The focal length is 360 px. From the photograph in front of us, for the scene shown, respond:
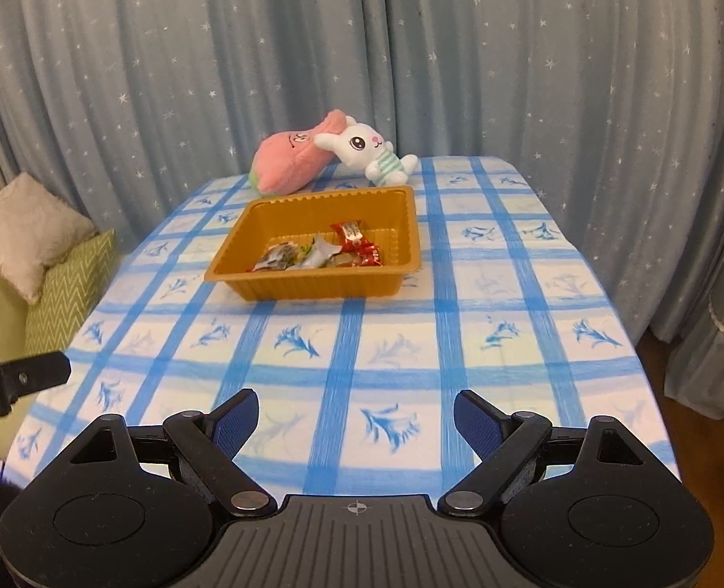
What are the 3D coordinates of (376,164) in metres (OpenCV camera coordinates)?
(0.026, -0.238, 0.644)

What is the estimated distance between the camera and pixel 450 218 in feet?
1.94

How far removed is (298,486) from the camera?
0.28 m

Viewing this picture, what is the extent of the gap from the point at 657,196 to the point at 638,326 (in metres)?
0.51

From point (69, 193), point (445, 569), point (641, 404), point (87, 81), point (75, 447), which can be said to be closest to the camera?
point (445, 569)

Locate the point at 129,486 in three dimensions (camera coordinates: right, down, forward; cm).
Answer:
(-4.4, 3.6, 5.1)

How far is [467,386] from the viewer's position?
1.112ft

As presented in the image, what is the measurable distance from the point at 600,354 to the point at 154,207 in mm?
1201

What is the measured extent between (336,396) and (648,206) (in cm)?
111.5

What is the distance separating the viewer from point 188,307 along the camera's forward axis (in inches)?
19.27

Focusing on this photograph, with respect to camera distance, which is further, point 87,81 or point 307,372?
point 87,81

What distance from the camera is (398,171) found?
0.65 meters

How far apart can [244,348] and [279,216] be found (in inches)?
9.95

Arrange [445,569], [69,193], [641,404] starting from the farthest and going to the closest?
[69,193], [641,404], [445,569]

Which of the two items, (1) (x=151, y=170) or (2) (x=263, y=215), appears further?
(1) (x=151, y=170)

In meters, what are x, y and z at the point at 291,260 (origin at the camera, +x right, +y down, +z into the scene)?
(-0.100, -0.048, 0.514)

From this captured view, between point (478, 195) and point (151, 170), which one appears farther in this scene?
point (151, 170)

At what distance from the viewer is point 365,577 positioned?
0.127 feet

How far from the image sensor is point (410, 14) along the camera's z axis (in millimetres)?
655

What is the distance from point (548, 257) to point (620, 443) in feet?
1.56

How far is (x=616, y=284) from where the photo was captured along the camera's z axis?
1.08 metres

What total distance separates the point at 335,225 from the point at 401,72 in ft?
1.63

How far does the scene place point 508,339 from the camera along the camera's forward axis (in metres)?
0.38
